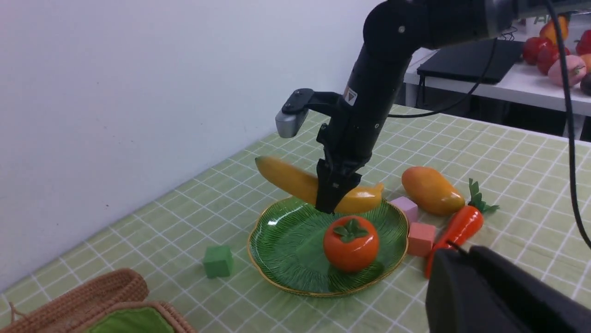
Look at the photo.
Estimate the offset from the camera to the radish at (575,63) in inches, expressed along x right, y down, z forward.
27.7, -10.9, 41.9
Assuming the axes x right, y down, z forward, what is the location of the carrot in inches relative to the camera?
10.1, 3.1, 25.1
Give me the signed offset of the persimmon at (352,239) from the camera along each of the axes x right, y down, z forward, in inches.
2.9, 3.8, 23.1
